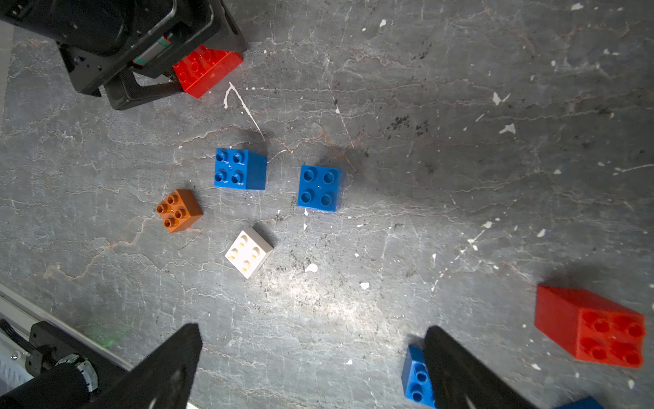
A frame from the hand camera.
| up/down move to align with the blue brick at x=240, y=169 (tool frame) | Up by 2.5 cm. |
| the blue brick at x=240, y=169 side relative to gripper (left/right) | Left. |
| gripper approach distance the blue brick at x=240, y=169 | 12.4 cm. |
